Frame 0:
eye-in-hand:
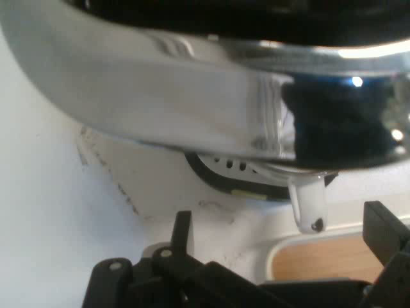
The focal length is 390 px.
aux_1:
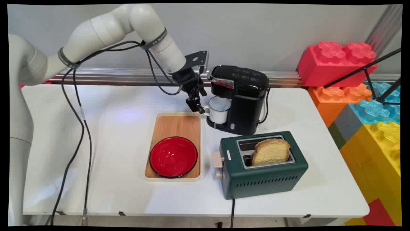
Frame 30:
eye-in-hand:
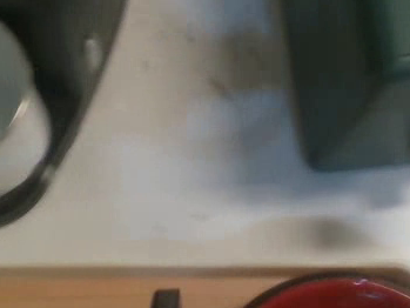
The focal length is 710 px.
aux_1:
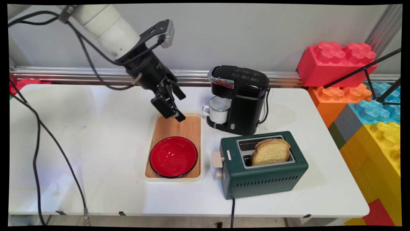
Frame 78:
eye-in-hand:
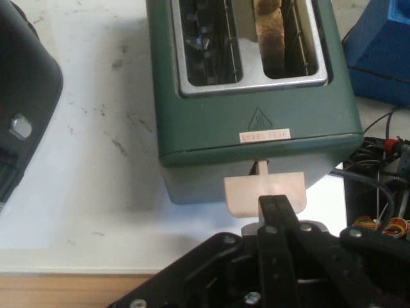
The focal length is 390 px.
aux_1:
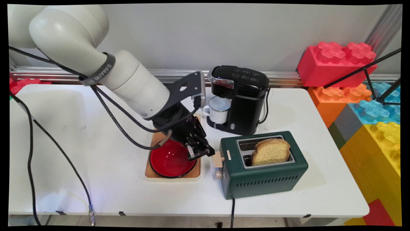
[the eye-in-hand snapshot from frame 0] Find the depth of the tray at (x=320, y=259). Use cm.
It's roughly 25.6 centimetres from the lens.
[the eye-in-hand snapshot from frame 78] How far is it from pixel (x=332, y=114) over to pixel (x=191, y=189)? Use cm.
They're about 11.9 centimetres apart.
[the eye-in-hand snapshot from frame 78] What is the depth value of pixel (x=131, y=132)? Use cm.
Its depth is about 39.1 centimetres.
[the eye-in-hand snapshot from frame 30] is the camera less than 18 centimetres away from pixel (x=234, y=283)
Nope.
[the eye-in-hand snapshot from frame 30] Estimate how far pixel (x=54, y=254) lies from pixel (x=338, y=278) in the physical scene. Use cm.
It's about 16.7 centimetres.
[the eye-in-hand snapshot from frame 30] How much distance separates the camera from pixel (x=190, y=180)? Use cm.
Approximately 44.1 centimetres.
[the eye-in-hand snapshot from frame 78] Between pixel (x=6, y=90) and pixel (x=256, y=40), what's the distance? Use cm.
Around 20.5 centimetres, point to point.
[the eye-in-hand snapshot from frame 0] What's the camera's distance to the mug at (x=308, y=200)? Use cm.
I'd estimate 18.3 centimetres.
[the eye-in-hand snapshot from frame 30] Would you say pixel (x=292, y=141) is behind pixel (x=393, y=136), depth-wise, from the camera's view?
Yep.
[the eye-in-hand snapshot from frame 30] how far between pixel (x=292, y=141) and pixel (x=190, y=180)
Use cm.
Estimated: 7.0 centimetres.
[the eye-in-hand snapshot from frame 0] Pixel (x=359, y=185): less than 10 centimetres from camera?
Nope.
